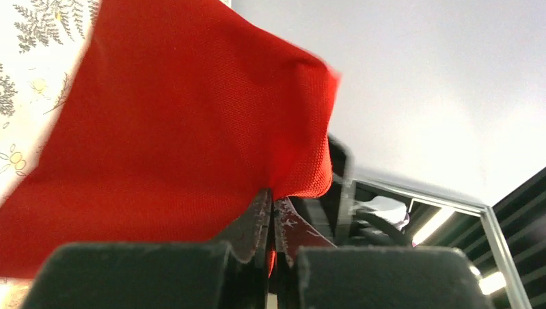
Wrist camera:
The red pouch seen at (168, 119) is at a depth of 163 mm.
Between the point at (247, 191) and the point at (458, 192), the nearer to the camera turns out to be the point at (247, 191).
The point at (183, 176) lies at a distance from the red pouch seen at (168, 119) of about 33 mm.
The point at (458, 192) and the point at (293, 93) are 1062 mm apart.
